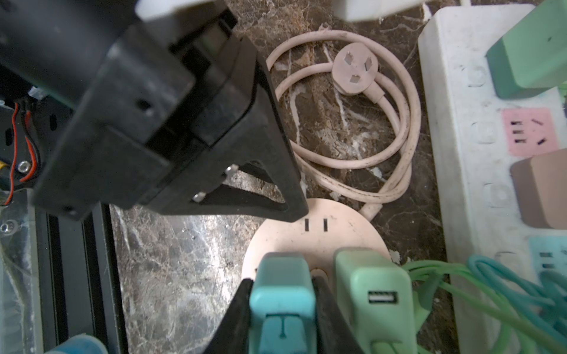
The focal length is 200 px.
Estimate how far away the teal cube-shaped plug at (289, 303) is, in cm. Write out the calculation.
Real size ~ 2.5 cm
Opposite edges: (249, 303), (315, 303)
Size in the image = 315 - 249 = 66 px
Distance from the camera = focal length * real size / size in the image = 200 * 2.5 / 66 = 7.6 cm
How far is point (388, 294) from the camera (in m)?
0.085
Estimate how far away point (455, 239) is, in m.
0.144
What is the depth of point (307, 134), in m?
0.177
